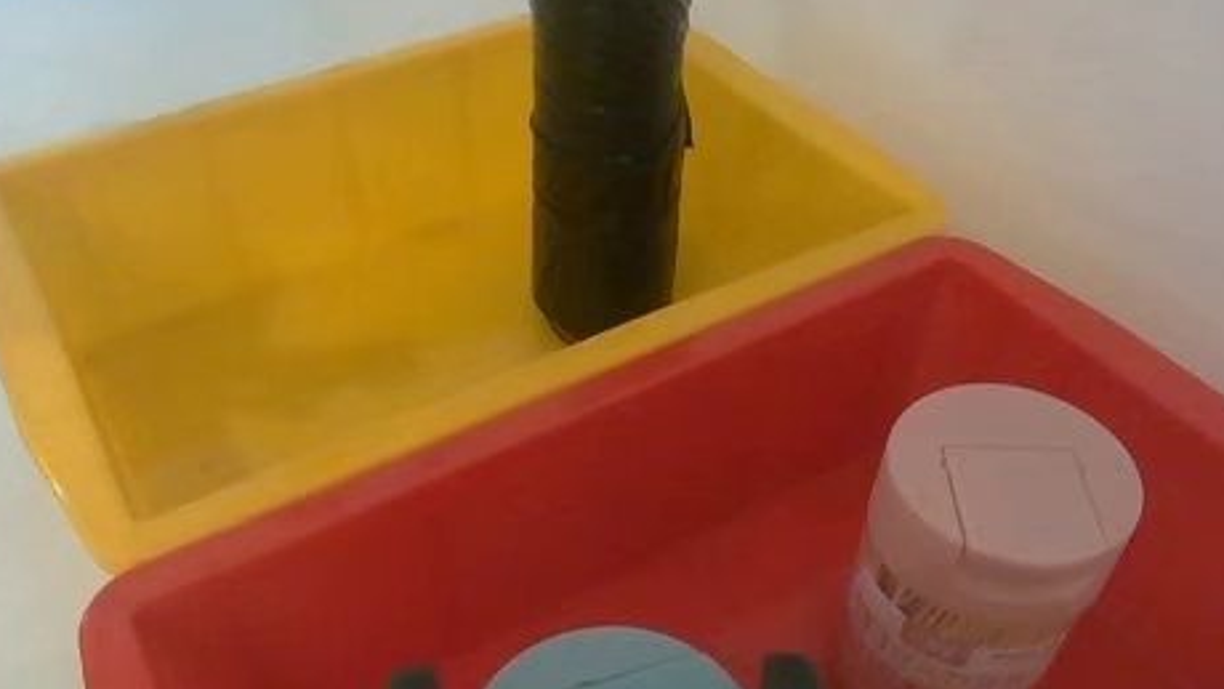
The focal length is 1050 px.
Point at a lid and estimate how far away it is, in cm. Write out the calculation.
Position in the image: (1007, 490)
Endpoints: (883, 461), (1138, 517)
Size in the image = √((1138 − 883)² + (517 − 461)²) = 261 px
True size ≈ 4.8 cm
Depth = focal length × true size / size in the image = 1050 × 4.8 / 261 = 19.3 cm
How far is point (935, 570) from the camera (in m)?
0.201
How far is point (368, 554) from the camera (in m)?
0.230
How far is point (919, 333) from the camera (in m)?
0.289
